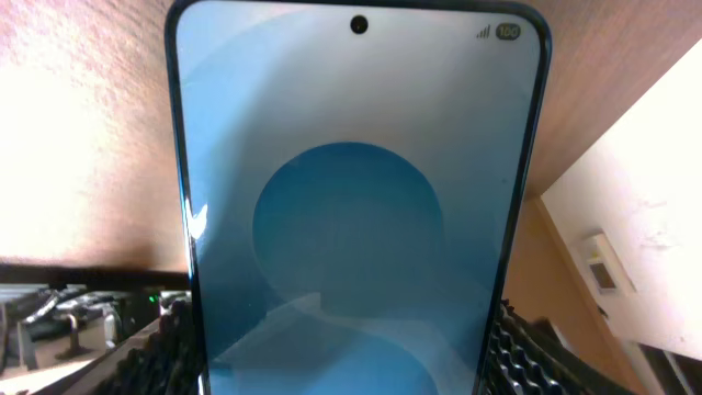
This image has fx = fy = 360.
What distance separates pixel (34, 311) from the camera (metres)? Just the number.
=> 0.434
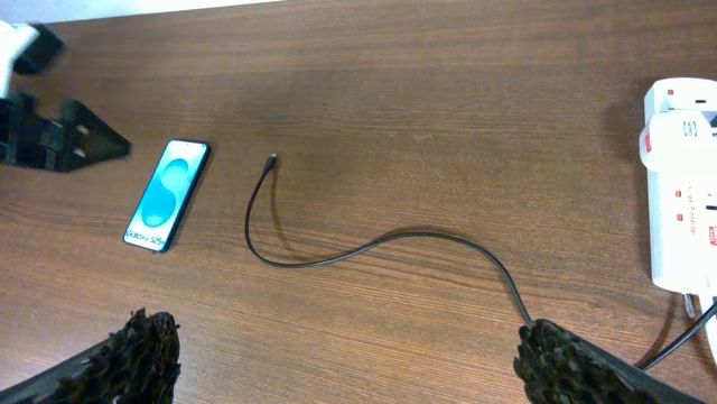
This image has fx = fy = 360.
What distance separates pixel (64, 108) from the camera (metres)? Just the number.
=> 0.325
